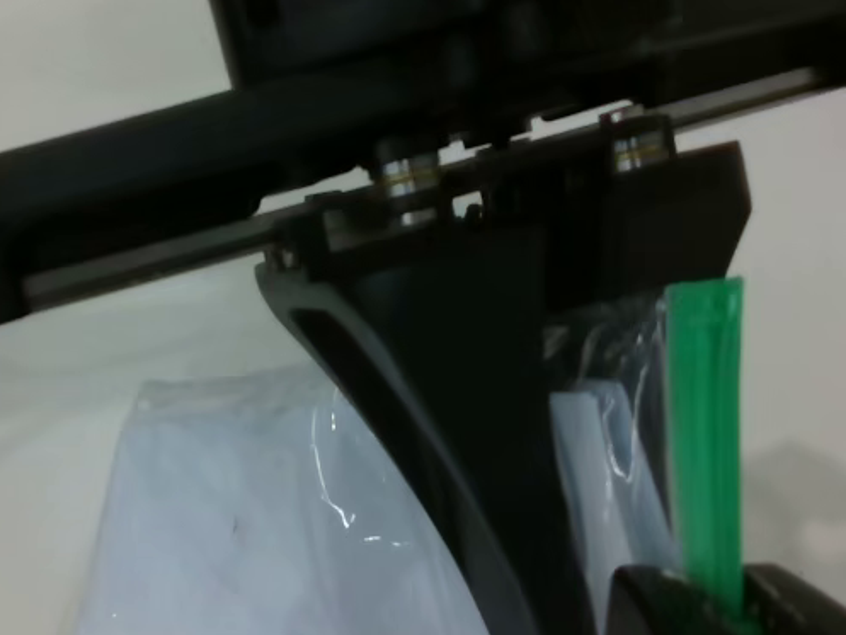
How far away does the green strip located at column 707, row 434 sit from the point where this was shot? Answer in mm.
114
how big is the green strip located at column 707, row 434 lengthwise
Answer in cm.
3.4
